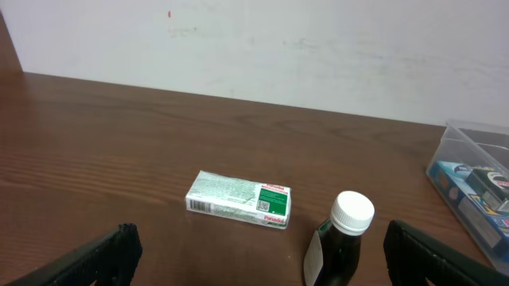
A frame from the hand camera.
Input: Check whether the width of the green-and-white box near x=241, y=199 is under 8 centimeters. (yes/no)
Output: yes
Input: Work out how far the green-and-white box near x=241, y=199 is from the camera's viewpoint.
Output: 30.4 centimeters
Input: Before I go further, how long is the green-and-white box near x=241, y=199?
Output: 12.1 centimeters
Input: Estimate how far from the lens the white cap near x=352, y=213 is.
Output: 19.3 centimeters
